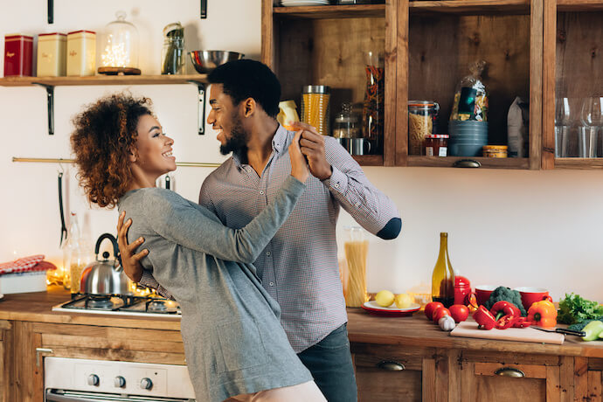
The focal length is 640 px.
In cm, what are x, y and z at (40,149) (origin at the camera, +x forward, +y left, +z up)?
(309, 127, 25)

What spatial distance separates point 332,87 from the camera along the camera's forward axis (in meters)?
2.71

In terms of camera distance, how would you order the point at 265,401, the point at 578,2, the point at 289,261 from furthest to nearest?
the point at 578,2
the point at 289,261
the point at 265,401

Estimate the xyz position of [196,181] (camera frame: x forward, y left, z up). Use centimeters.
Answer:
(296, 49, 9)

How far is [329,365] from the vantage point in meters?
1.84

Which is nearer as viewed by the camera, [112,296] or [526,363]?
[526,363]

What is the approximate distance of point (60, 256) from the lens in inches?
121

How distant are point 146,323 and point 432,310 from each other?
1046 mm

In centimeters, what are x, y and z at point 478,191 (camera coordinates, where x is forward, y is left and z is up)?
(270, -75, 4)

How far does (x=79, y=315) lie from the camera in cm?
239

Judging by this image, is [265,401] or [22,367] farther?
[22,367]

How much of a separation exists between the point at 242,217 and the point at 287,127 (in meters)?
0.58

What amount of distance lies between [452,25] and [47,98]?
75.5 inches

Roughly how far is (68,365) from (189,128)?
1164 mm

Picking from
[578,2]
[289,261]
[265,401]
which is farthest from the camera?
[578,2]

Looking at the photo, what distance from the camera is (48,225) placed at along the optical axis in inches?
122

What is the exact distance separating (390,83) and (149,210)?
1146 mm

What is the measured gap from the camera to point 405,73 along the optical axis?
7.75 ft

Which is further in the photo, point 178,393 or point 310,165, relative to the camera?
point 178,393

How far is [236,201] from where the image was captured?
1944mm

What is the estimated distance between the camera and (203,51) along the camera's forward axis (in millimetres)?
2646

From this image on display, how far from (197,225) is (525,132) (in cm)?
138

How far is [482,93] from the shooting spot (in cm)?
244
